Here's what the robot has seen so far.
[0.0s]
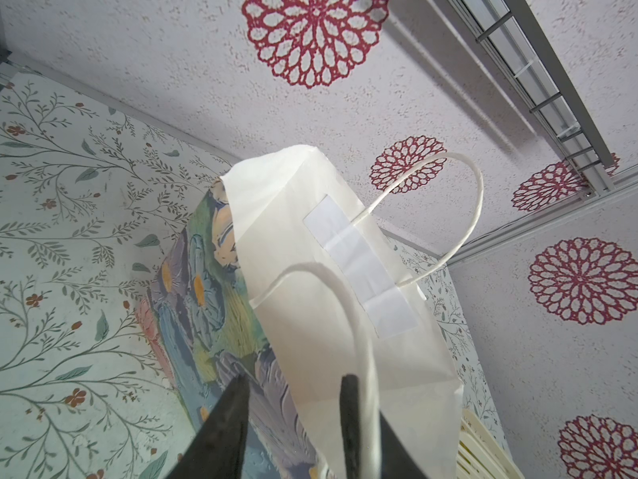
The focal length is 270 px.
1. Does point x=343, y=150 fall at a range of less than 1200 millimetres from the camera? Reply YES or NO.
YES.
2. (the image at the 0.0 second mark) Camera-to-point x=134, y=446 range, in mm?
265 millimetres.
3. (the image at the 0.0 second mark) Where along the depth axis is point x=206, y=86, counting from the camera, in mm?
443 millimetres.
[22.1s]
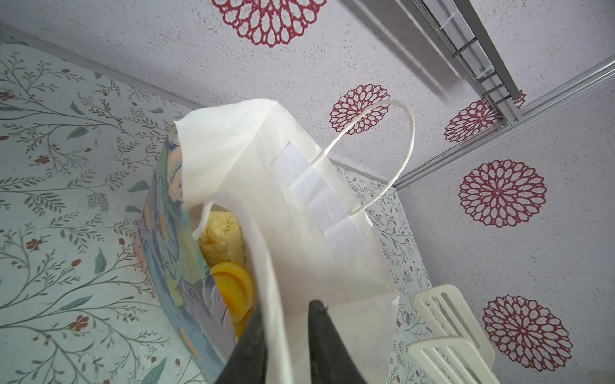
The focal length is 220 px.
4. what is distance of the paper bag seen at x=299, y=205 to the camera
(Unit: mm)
259 millimetres.
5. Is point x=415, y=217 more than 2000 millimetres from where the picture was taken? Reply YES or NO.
NO.
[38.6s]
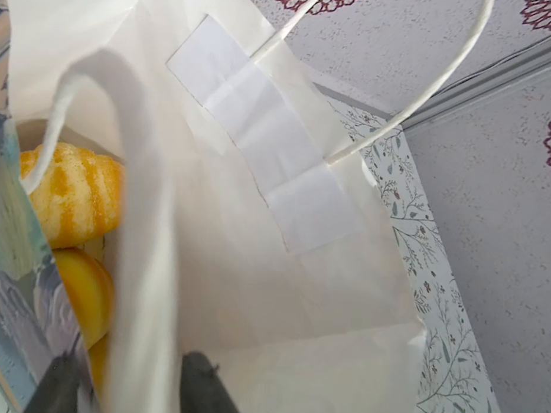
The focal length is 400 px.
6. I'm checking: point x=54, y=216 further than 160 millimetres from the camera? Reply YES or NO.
YES.
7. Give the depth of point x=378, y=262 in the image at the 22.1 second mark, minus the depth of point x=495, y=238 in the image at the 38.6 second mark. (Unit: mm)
-714 millimetres.
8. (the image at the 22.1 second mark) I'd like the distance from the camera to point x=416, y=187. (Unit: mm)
917 millimetres.
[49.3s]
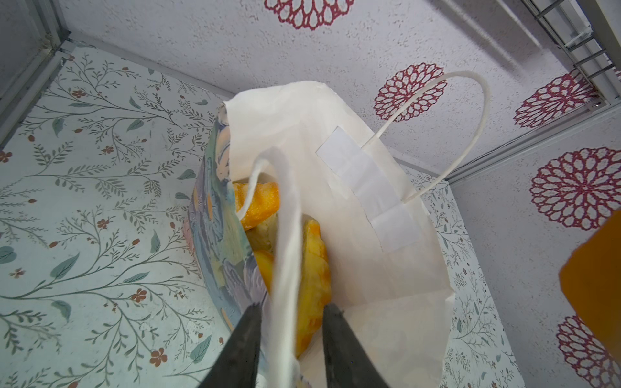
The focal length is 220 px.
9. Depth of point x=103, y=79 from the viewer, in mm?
388 millimetres.
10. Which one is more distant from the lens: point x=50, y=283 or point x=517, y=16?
Point x=517, y=16.
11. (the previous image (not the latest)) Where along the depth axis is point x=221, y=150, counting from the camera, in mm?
238 millimetres.
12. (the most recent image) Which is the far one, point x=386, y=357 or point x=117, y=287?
Point x=117, y=287.
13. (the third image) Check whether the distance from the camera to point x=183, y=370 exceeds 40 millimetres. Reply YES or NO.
YES.
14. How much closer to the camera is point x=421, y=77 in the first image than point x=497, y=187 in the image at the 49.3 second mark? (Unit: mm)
278 millimetres.
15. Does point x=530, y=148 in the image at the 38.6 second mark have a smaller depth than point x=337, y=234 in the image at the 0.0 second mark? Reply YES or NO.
NO.
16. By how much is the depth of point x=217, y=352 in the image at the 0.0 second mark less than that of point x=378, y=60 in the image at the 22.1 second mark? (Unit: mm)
334 millimetres.
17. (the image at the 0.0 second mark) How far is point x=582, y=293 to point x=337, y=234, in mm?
820 millimetres.
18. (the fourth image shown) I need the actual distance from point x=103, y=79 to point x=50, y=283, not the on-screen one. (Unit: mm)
323 millimetres.
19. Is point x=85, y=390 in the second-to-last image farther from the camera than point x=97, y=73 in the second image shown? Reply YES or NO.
NO.
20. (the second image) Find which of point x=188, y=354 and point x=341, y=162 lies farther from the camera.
Point x=341, y=162.
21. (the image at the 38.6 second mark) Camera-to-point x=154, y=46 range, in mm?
206 millimetres.
